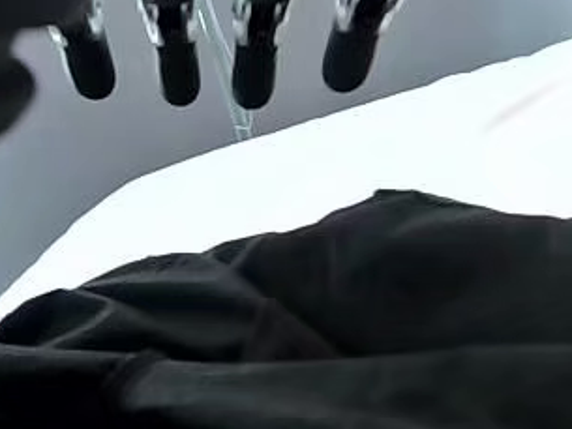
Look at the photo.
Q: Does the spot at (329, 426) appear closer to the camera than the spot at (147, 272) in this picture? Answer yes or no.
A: yes
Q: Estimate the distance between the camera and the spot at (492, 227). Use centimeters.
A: I'd say 20.5 cm.
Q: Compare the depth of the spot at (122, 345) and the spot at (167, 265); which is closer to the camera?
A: The spot at (122, 345), by the look of it.
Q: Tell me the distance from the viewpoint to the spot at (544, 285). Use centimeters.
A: 19.0 cm from the camera.
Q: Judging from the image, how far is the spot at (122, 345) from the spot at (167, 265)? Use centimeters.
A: About 5.0 cm, straight-line.
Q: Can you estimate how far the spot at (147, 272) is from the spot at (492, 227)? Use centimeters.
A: Roughly 13.9 cm.
